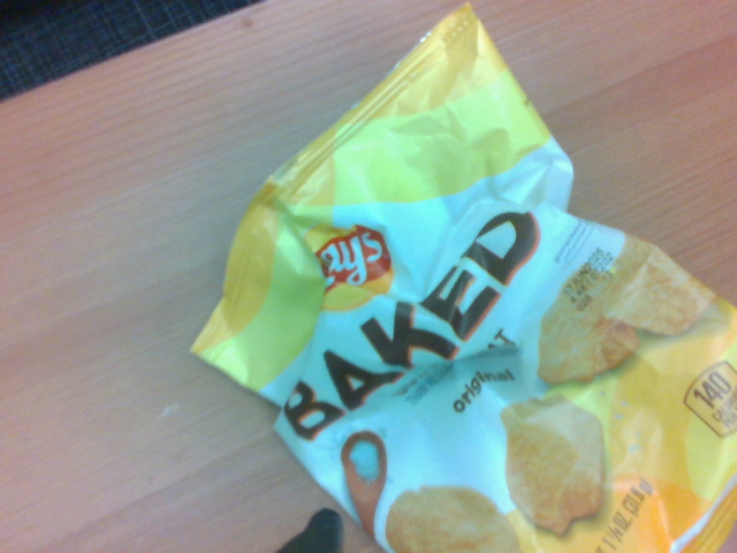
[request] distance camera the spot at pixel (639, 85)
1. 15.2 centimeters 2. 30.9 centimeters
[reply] 2
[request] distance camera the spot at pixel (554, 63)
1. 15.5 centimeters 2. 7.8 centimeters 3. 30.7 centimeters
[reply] 3
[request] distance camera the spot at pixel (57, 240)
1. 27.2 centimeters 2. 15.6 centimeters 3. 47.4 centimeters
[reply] 1
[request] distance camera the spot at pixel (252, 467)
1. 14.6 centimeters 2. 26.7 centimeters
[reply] 2
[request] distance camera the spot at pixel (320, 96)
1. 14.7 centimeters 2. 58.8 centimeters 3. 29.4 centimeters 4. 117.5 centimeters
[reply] 3
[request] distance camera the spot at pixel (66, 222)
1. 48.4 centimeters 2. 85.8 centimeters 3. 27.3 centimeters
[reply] 3
